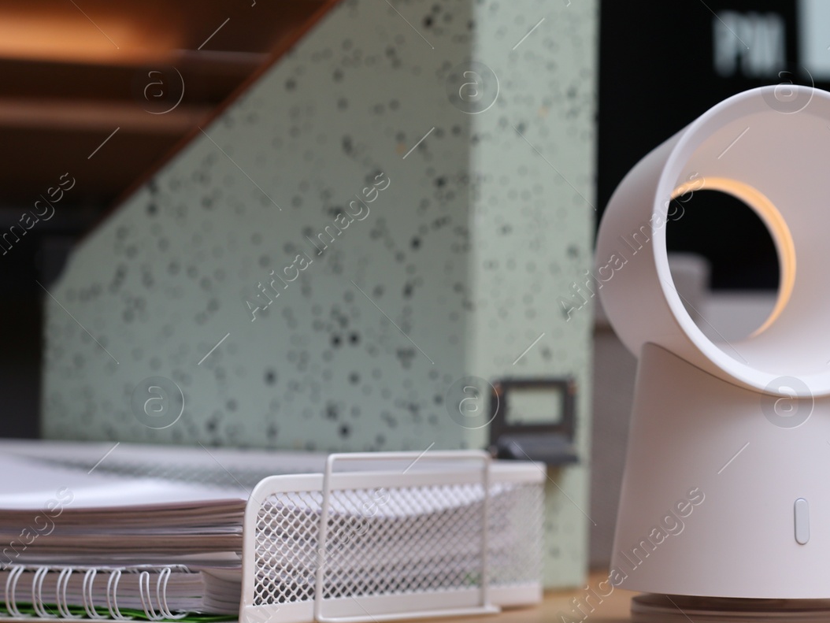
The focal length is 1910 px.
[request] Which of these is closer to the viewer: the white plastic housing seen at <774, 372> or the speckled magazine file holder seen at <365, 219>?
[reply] The white plastic housing
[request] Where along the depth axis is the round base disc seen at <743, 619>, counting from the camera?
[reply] 63.0 centimetres
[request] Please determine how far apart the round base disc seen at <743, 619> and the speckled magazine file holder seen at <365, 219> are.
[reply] 24.2 centimetres
